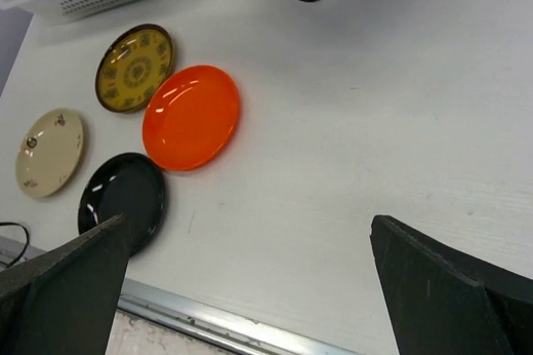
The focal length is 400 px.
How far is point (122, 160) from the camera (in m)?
0.557
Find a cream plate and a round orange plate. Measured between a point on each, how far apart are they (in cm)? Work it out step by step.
Cream plate: at (49, 154), depth ≈ 64.8 cm
Round orange plate: at (193, 111), depth ≈ 54.2 cm
Difference across the image ≈ 25.5 cm
Depth difference = 64.8 - 54.2 = 10.6 cm
Total distance = √(difference across the image² + depth difference²) = √(25.5² + 10.6²) = 27.6 cm
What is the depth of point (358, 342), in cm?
37.5
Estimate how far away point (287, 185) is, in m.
0.455
